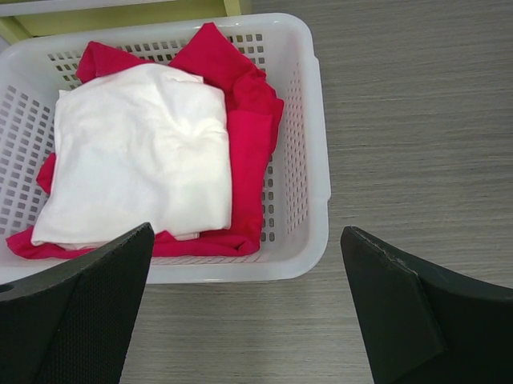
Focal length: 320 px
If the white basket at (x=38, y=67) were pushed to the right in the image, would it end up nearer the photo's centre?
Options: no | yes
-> yes
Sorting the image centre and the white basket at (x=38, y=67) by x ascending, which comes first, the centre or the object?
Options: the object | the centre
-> the object
